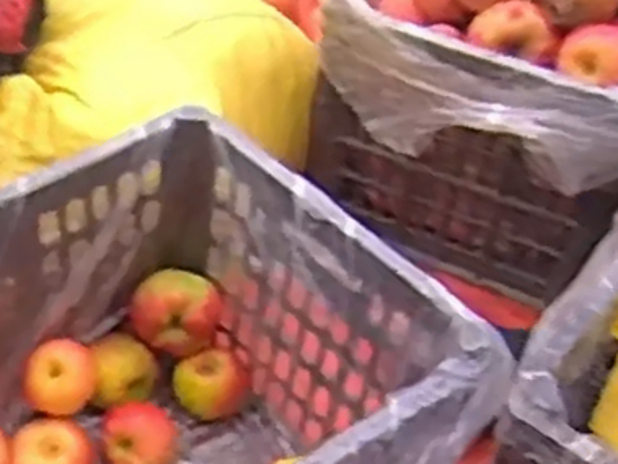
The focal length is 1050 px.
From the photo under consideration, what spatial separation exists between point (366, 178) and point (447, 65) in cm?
22.6

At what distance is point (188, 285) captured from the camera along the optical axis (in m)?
0.949

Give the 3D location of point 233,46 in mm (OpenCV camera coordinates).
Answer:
(-77, -191, 1073)

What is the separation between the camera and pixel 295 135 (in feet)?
3.763

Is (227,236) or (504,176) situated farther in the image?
(504,176)

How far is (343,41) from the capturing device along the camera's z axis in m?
1.036

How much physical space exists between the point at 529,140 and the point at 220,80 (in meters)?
0.313

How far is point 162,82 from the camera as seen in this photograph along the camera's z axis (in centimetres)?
107.0

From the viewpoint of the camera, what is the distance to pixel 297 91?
1146 millimetres

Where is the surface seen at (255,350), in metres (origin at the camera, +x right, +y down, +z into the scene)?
(-0.050, 0.110, 0.980)

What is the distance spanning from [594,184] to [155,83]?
0.442 m

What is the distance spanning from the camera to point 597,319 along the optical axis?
2.516 ft

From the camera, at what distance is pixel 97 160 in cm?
85.2

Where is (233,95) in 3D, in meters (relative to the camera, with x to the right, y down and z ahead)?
(-0.077, -0.141, 1.074)

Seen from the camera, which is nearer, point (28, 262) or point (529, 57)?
point (28, 262)

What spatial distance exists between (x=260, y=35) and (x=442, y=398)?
1.758ft

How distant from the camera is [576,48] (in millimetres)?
971

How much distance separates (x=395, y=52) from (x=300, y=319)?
0.285 metres

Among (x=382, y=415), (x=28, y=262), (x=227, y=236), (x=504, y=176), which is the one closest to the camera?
(x=382, y=415)

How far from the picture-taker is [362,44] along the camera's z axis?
102.4 centimetres

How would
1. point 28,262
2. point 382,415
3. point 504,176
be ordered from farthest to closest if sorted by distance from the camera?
point 504,176
point 28,262
point 382,415

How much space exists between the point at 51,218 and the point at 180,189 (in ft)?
0.412

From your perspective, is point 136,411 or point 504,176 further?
point 504,176
